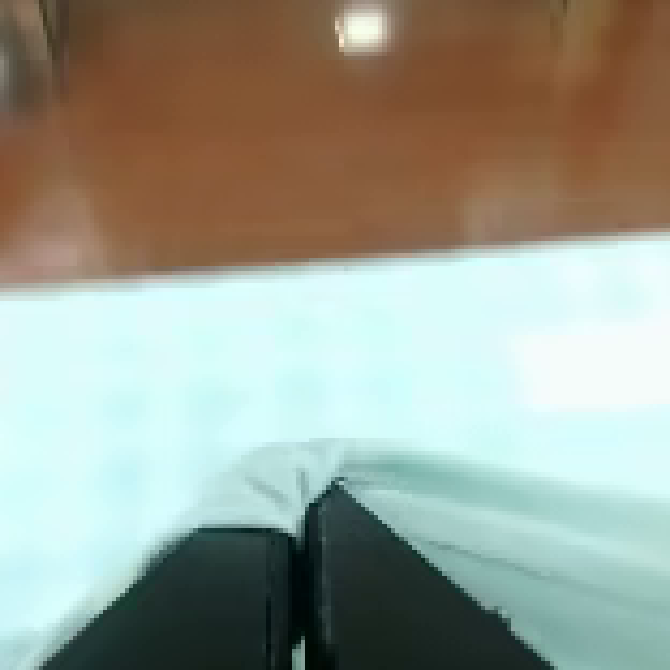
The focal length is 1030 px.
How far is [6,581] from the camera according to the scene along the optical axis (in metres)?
0.77

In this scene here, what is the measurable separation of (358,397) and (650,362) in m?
0.26

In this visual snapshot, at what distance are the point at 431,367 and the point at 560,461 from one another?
142 mm

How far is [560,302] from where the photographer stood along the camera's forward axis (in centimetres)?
96.8

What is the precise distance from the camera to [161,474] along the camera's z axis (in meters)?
0.83

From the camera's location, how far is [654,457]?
0.84 metres

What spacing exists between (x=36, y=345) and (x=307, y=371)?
0.820 ft

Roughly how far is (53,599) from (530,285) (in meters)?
0.52

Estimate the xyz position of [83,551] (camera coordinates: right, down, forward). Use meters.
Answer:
(-0.192, 0.166, 0.783)

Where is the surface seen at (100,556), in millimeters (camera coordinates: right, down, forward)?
(-178, 169, 780)

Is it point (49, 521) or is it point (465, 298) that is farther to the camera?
point (465, 298)

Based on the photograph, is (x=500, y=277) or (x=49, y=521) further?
(x=500, y=277)

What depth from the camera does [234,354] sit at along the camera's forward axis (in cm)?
92.4

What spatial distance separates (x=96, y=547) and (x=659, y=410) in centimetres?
47.7

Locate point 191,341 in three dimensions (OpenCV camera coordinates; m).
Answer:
(-0.131, 0.006, 0.935)

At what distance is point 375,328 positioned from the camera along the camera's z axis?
37.18 inches

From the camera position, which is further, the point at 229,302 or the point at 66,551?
the point at 229,302

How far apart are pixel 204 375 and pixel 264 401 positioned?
0.06 metres

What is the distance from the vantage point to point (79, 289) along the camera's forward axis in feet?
3.24

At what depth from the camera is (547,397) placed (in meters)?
0.89

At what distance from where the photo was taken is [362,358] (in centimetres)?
92.0
